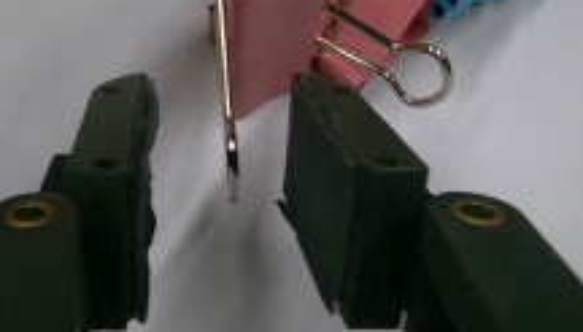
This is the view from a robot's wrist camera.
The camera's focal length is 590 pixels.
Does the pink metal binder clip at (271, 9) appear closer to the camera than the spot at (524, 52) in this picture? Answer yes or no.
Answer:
Yes
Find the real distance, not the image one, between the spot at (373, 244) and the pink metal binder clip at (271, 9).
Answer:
About 4.4 centimetres
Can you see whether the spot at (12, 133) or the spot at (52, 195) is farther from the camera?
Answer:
The spot at (12, 133)
